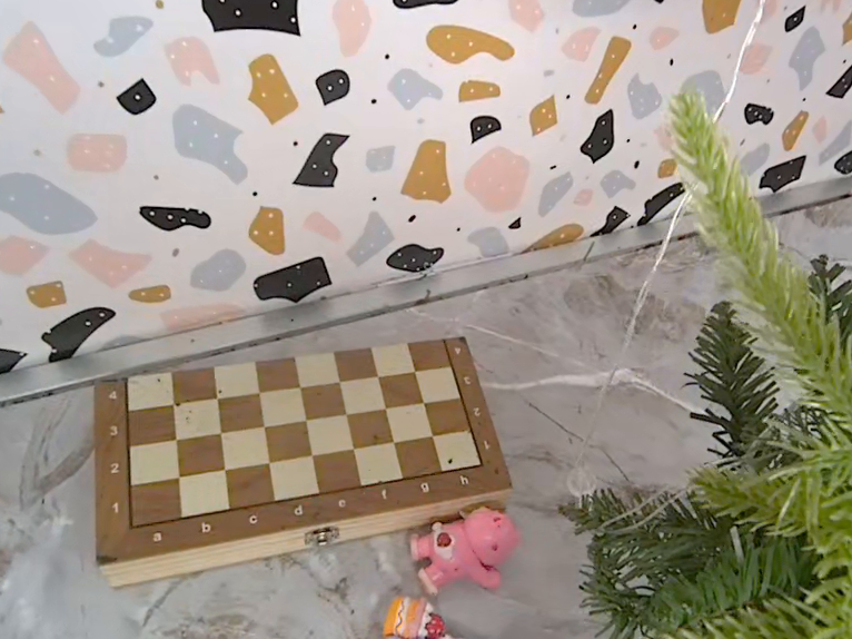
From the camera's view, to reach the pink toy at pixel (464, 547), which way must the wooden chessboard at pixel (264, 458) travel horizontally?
right
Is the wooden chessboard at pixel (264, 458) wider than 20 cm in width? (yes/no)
no
